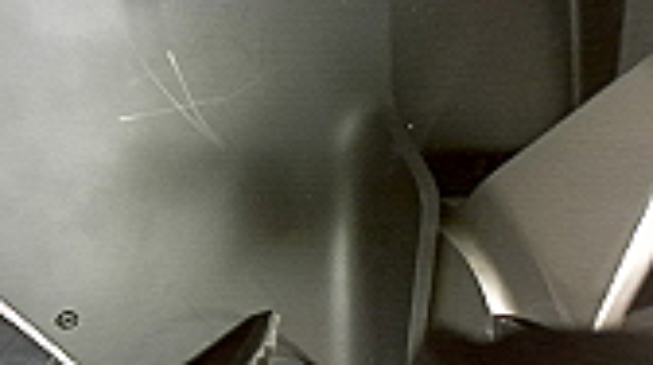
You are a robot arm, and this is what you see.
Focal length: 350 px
Operator: Guess how far the point at [254, 250] is from the lens. Measure in centimetres. Number only.
Robot: 19.4
Operator: Guess how far the point at [476, 130] is from the lens. Measure in centimetres. Number only.
Robot: 26.1
Operator: Guess how far the point at [499, 21] is from the lens. Measure in centimetres. Number only.
Robot: 25.8
Operator: Guess how far the point at [476, 168] is from the lens. Measure in centimetres. Number only.
Robot: 26.6
Operator: Guess how far the point at [386, 215] is from the lens. Measure in centimetres. Number only.
Robot: 18.8
Operator: Guess how far the point at [134, 114] is from the lens. Measure in centimetres. Number only.
Robot: 16.6
Operator: How far does the camera sit from the point at [48, 297] (centimetres)? Number only.
Robot: 16.6
Operator: I'm wondering how far the point at [476, 168] is from the point at [499, 21]. Measure in centimetres. Number only.
Robot: 11.0
